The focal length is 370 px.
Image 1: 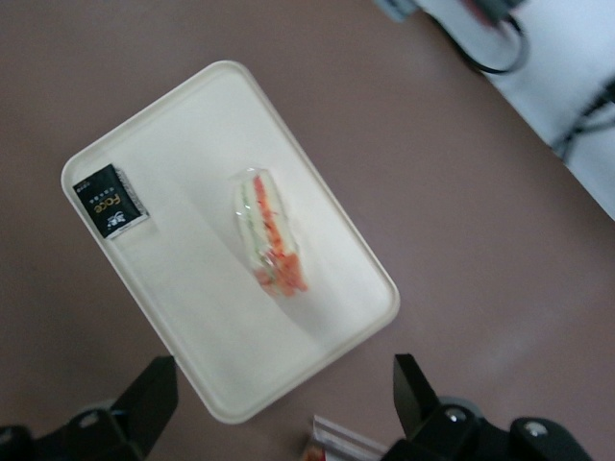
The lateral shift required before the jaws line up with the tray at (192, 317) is 14 cm left.
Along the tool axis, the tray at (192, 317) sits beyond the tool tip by 28 cm.
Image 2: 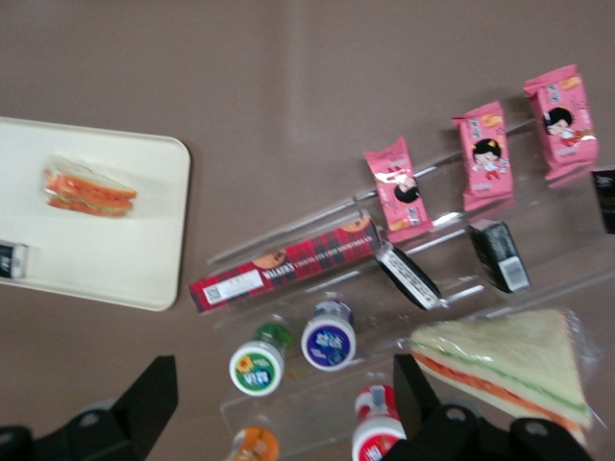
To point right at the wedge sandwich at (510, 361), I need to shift 17 cm right and 7 cm down.
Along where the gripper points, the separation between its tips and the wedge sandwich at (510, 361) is 14 cm.
